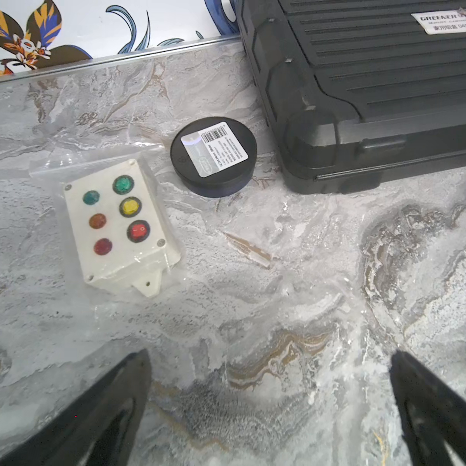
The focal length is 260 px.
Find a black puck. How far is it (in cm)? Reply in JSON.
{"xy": [225, 181], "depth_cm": 23.5}
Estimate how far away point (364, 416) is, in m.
0.173
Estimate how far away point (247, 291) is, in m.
0.210
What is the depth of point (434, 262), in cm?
22.6
